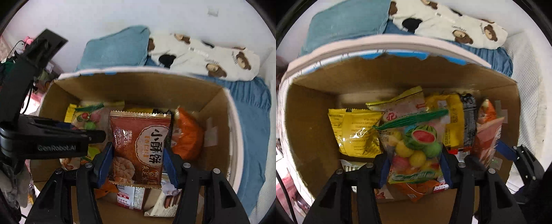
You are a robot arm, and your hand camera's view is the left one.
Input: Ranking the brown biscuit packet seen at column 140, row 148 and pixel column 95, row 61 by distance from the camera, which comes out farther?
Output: Pixel column 95, row 61 is the farther one.
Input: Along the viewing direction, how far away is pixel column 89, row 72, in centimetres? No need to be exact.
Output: Looks like 17 cm.
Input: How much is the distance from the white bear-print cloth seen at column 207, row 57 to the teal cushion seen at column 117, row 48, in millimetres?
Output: Looks like 805 mm.
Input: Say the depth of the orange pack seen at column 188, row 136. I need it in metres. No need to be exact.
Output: Close to 0.16 m.
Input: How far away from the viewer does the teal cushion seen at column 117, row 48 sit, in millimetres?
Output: It's roughly 856 mm from the lens.
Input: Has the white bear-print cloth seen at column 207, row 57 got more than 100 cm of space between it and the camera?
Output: Nope.
